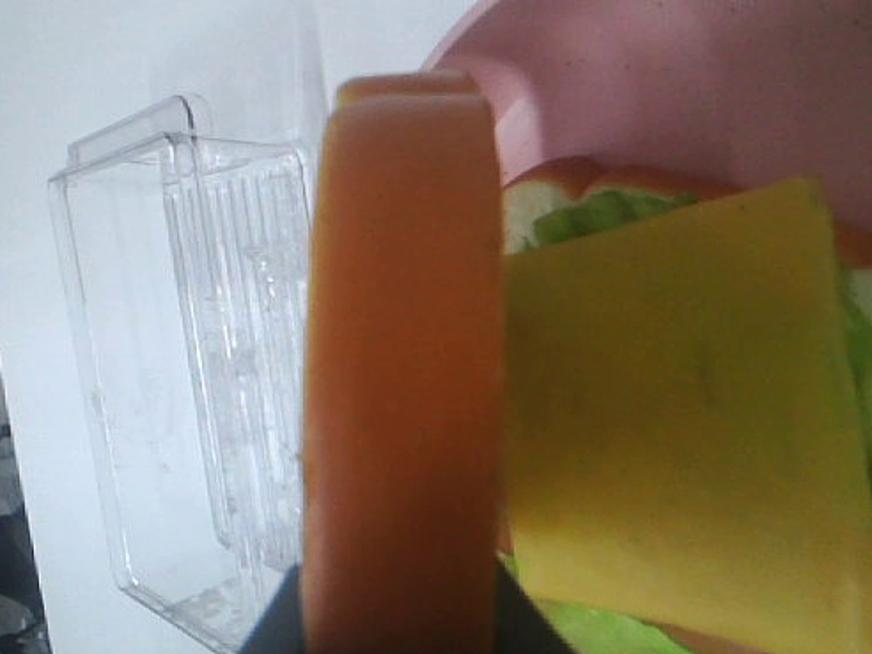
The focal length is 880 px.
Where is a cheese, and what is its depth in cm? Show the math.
Pixel: (688, 474)
Edge pixels: (646, 222), (712, 633)
Span in pixels = sqrt((712 - 646)**2 + (633 - 222)**2) = 416 px
True span ~ 7.7 cm
Distance = focal length * true span / span in pixels = 880 * 7.7 / 416 = 16.3 cm
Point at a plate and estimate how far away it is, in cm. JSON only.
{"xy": [748, 93], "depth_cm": 17.5}
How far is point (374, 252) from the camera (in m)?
0.081
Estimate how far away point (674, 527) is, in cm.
16.5
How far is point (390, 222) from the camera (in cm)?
8.2
